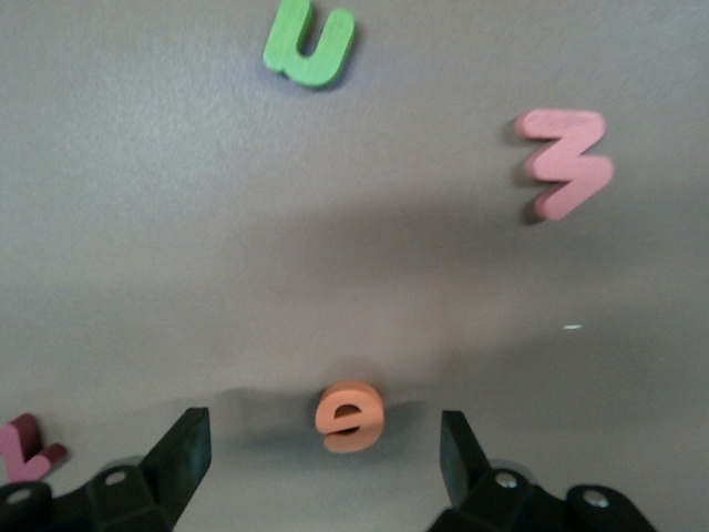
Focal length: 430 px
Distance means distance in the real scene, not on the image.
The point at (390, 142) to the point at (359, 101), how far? 1.7 cm
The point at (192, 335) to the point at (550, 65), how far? 15.5 cm
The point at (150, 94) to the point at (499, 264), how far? 13.3 cm
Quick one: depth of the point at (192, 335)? Around 16.0 cm.
